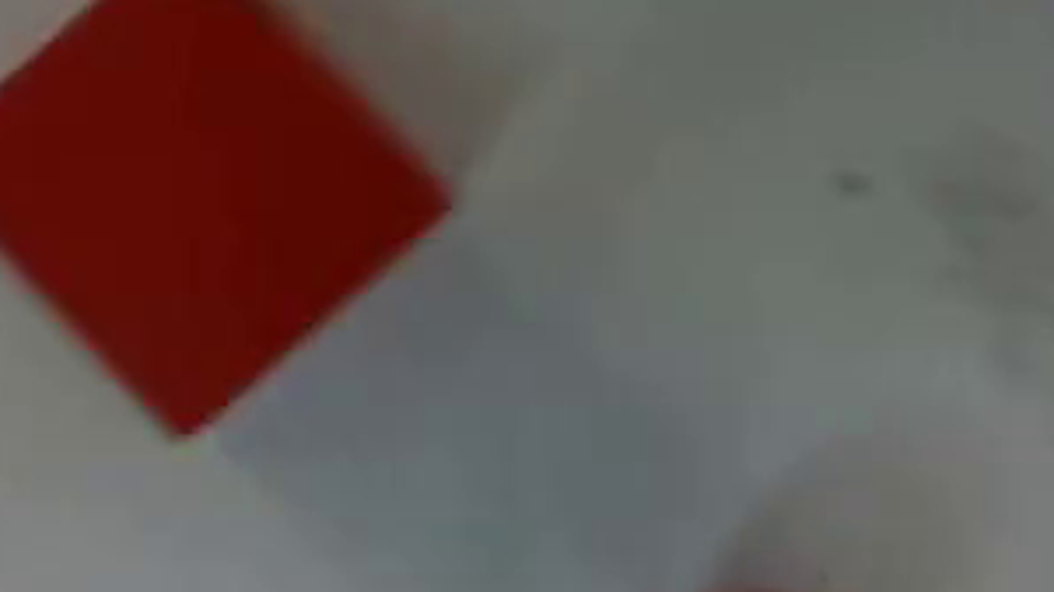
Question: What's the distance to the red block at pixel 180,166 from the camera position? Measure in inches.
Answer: Around 10.0 inches.

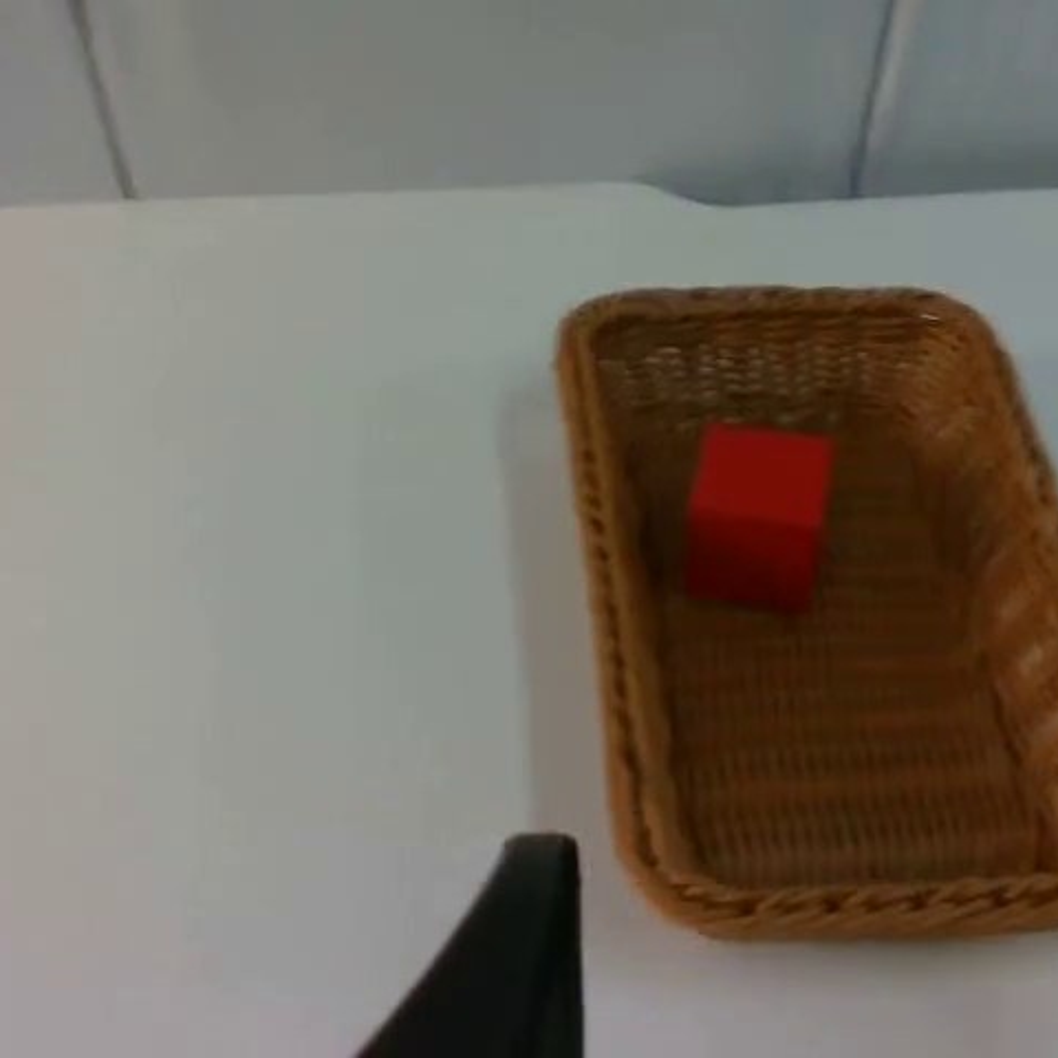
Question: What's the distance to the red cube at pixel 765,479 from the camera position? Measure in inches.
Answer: Around 19.9 inches.

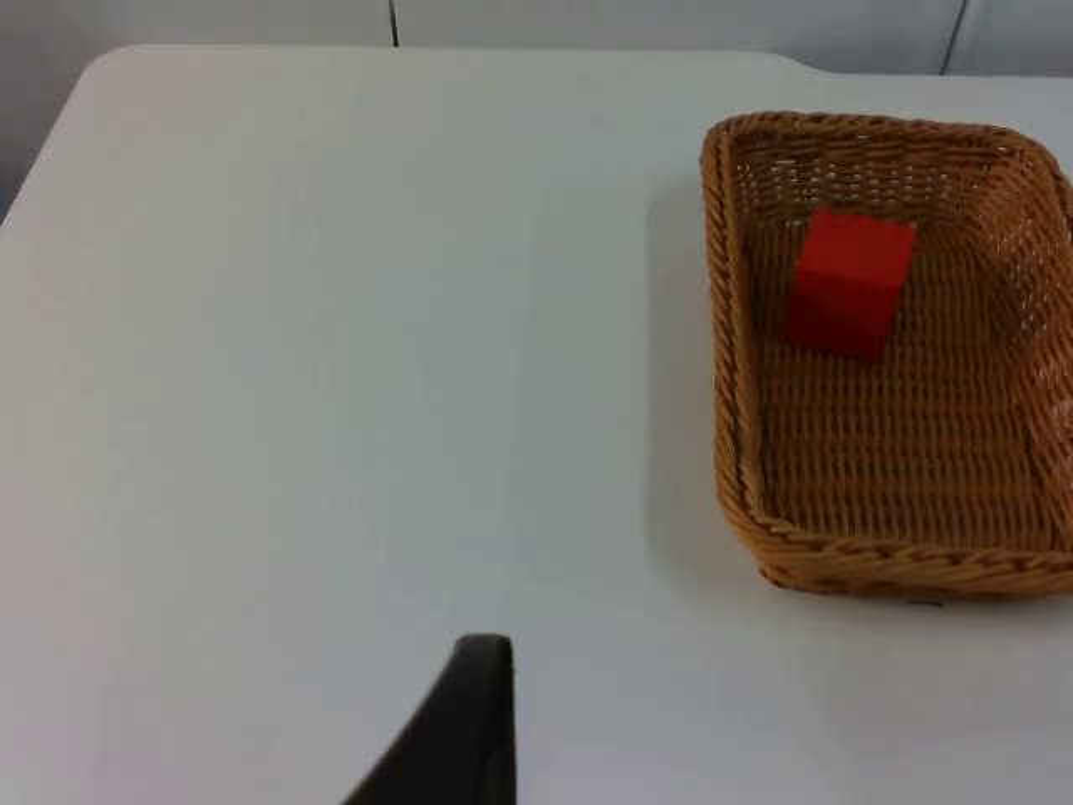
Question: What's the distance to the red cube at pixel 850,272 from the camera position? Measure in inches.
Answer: Around 19.1 inches.

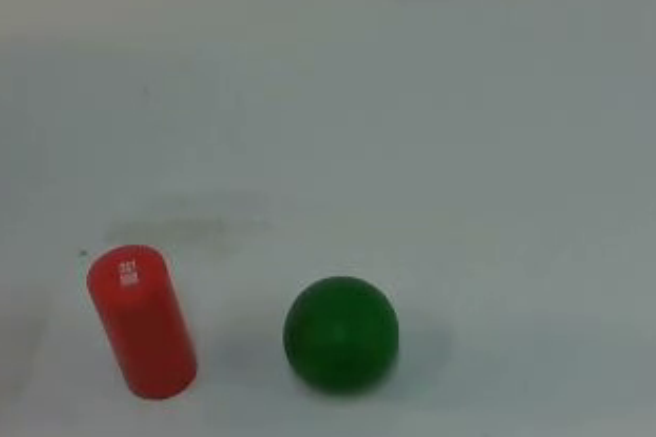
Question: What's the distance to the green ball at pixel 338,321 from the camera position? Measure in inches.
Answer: Around 18.2 inches.

